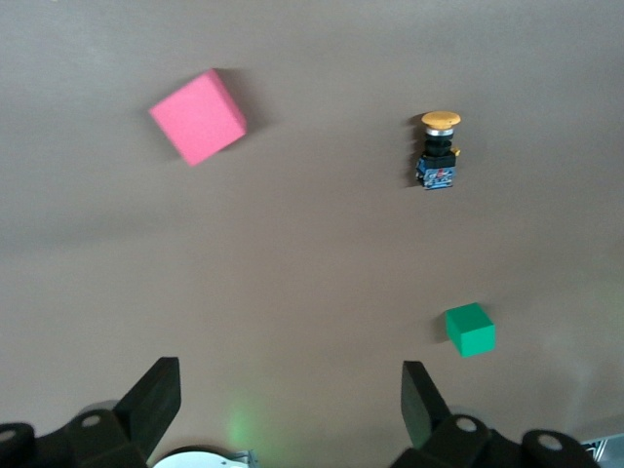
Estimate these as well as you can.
1. To grasp the green cube at column 469, row 329, what opening width is needed (inches)?
2.8
2. What is the depth value of the red cube at column 197, row 116 (inches)?
12.9
